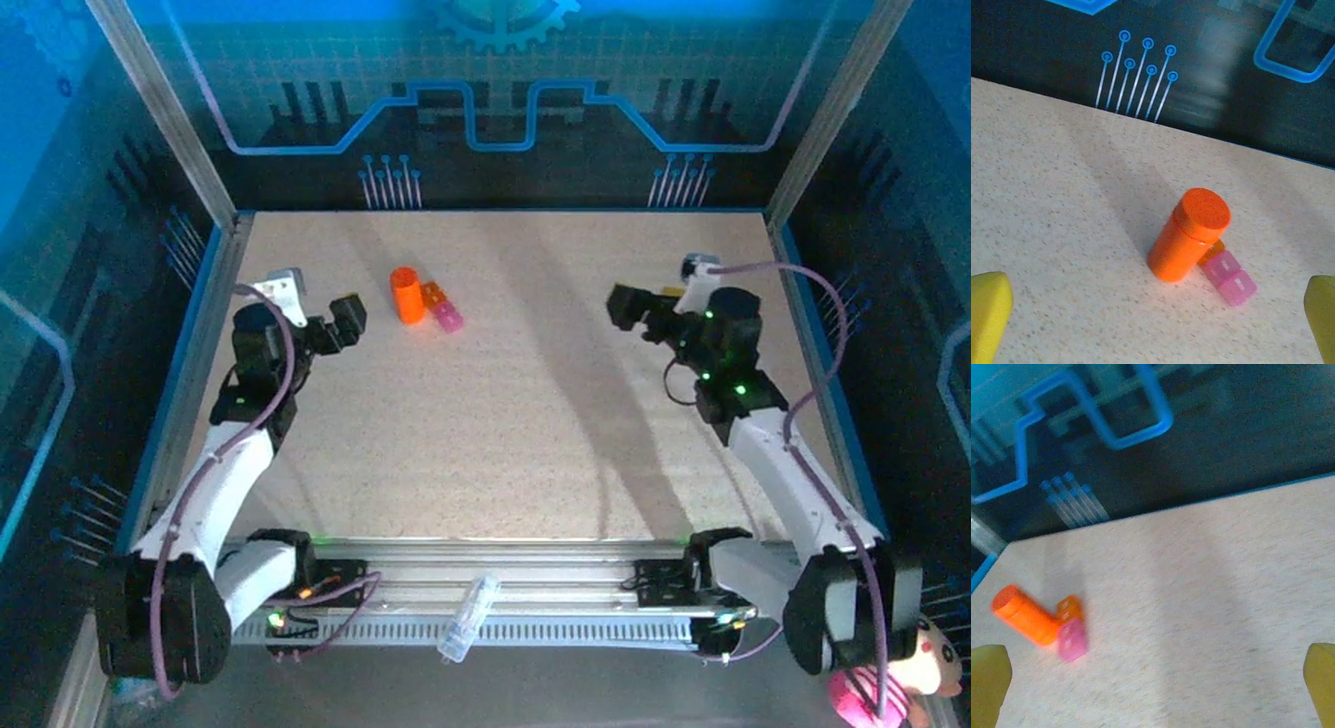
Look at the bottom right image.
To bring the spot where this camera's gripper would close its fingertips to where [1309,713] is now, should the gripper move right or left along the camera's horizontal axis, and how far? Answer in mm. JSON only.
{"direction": "right", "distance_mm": 143}

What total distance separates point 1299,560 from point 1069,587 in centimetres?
40.5

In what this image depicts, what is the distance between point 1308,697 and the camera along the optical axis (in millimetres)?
277

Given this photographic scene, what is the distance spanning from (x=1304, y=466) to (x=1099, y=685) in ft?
1.500

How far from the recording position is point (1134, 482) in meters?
0.597

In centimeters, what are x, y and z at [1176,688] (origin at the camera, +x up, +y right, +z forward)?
(-16.6, 2.7, 34.2)

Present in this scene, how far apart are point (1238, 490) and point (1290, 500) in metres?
0.109

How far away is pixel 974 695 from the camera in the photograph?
0.076 m

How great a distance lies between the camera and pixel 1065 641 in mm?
445

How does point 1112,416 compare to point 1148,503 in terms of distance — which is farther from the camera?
point 1148,503

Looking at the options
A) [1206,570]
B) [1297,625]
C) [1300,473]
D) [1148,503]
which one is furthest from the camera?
[1148,503]

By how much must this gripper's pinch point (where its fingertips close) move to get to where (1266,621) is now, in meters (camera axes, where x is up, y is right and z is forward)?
(-0.054, 0.133, 0.253)

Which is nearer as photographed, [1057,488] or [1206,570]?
[1206,570]

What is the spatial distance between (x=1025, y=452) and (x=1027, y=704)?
0.472 meters

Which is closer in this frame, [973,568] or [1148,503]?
[1148,503]

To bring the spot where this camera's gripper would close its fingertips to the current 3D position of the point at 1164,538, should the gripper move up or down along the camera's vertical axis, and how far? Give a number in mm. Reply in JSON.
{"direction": "up", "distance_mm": 49}

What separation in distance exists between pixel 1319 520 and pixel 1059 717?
1.445 ft

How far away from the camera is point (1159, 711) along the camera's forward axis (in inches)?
13.13

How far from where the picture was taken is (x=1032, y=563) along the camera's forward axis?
711 millimetres

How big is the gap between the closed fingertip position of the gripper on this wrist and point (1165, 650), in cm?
30.8

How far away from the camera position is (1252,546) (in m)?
0.434

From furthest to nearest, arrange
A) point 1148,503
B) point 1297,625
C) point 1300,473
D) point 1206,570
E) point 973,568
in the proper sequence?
point 973,568 → point 1148,503 → point 1300,473 → point 1206,570 → point 1297,625

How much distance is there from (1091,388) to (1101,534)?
289 mm

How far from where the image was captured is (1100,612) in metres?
0.489

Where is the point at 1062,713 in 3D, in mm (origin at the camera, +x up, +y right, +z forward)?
(-223, -121, 390)

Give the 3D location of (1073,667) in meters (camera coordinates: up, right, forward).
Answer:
(-0.180, -0.119, 0.435)

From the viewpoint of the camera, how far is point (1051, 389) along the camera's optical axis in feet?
1.624
